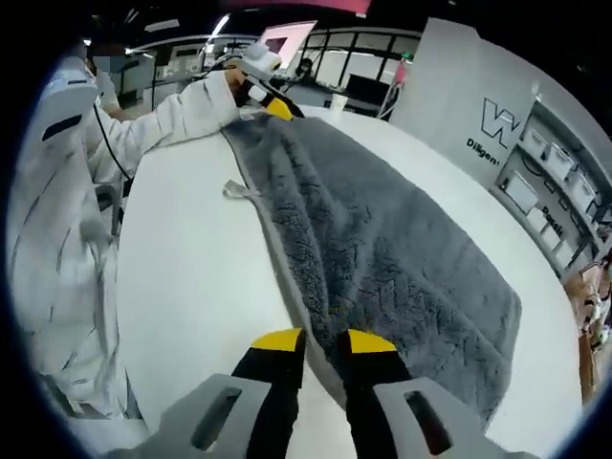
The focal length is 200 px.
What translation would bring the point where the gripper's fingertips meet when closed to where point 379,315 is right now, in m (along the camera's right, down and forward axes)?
(0.039, 0.007, 0.024)

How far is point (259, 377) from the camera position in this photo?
2.46 inches

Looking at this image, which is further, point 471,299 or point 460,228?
point 460,228

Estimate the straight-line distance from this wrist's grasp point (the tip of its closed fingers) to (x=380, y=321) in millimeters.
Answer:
45

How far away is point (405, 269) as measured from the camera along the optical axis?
0.195m

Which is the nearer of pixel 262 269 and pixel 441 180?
pixel 262 269

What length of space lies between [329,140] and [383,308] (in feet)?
1.244

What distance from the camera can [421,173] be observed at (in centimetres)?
46.1

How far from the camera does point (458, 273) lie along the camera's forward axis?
0.212 m

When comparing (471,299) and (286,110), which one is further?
(286,110)

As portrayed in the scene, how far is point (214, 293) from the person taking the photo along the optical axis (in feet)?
0.443

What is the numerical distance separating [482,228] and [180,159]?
2.037 ft

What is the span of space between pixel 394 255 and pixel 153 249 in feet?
0.789

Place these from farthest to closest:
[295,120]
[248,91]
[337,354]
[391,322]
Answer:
1. [295,120]
2. [248,91]
3. [391,322]
4. [337,354]

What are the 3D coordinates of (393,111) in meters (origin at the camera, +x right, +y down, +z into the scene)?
(1.088, -1.822, 2.344)

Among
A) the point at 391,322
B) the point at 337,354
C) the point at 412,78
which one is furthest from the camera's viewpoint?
the point at 412,78

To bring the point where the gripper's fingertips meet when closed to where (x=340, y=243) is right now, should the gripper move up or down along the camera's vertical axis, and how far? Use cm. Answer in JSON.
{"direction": "up", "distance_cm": 5.0}

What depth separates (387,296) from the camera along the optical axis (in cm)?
16.6

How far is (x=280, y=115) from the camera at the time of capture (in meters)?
0.295

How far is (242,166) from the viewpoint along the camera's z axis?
0.864 feet

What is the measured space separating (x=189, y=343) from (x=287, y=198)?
17.6 cm

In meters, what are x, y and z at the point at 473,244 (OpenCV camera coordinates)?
(0.273, 0.010, 0.278)

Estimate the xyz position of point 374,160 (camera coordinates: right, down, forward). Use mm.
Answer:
(118, -163, 389)

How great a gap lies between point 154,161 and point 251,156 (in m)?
0.174

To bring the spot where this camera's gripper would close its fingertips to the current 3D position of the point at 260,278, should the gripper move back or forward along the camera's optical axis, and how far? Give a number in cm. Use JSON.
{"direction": "forward", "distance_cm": 2.7}

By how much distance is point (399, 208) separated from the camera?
0.274 meters

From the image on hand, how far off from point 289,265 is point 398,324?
4.13 inches
